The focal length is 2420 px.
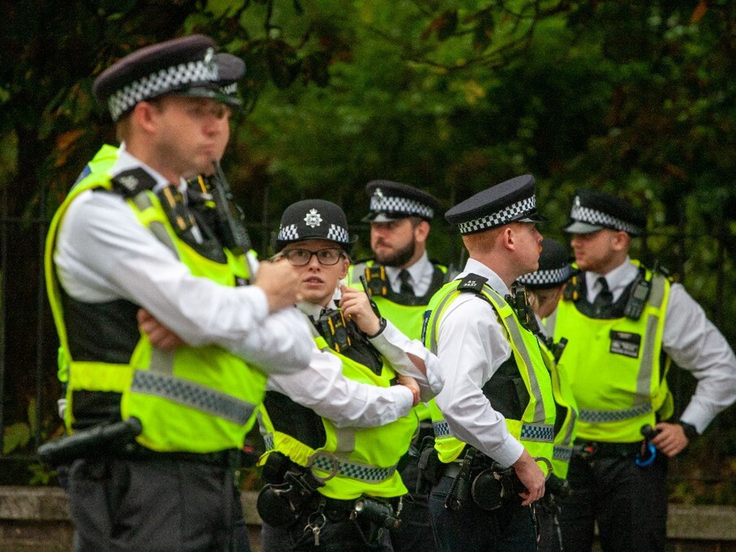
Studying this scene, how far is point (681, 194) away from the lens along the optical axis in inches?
815

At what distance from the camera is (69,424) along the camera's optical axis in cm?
644

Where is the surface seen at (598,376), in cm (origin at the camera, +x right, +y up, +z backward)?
(120, -52, -1261)

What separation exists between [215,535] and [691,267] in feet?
39.1

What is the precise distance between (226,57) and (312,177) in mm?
17423

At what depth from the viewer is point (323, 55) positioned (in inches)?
651

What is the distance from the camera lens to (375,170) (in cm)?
2409

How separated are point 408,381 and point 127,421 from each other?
2972 mm

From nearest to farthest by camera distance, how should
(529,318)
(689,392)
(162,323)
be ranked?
(162,323)
(529,318)
(689,392)

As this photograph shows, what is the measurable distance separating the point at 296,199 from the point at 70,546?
17.4 ft

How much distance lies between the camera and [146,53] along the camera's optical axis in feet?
20.6

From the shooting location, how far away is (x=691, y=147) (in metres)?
19.3

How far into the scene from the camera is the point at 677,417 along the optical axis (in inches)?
592

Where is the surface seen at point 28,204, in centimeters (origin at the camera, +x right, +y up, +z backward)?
(-218, 46, -1555)

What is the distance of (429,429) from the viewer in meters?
12.5

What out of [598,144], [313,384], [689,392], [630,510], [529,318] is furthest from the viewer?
[598,144]

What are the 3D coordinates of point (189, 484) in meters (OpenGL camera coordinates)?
(-0.47, -0.54, -6.31)

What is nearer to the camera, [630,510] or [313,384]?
[313,384]

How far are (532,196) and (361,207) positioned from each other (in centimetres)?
1130

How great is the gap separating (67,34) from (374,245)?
7.24 feet

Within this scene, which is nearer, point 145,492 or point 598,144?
point 145,492

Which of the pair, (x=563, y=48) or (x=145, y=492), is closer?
(x=145, y=492)

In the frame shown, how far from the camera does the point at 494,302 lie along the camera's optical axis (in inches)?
369
